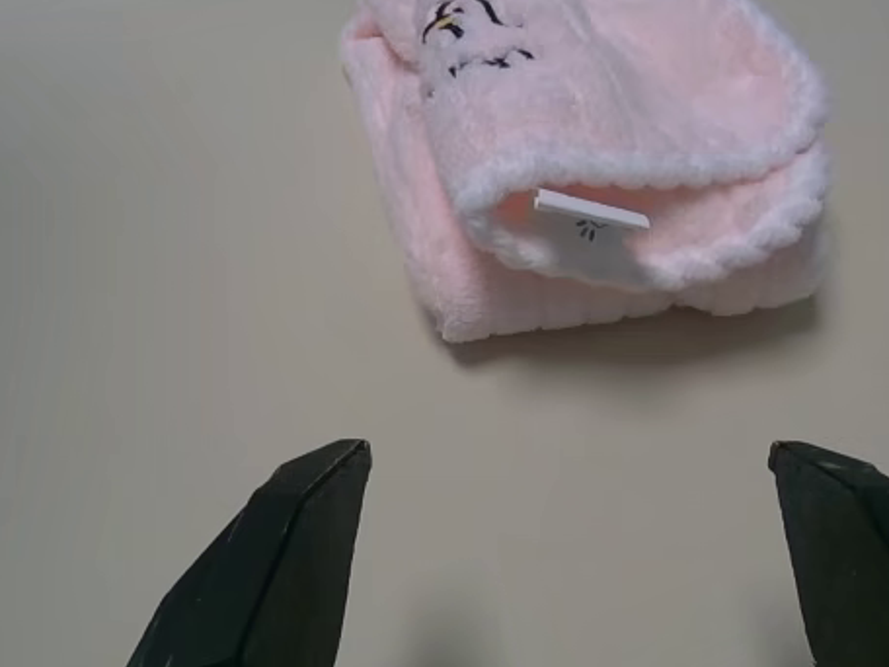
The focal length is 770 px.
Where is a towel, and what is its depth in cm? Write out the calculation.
Pixel: (607, 73)
Edges: (376, 153), (826, 108)
Size in pixels = √((826 − 376)² + (153 − 108)²) = 452 px
Real size ≈ 12.6 cm
Distance from the camera = focal length × real size ÷ size in pixels = 770 × 12.6 ÷ 452 = 21.5 cm
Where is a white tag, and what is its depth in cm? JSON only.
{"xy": [560, 203], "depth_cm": 16.6}
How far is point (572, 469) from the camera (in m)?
0.182
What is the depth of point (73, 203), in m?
0.220
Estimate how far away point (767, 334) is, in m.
0.210
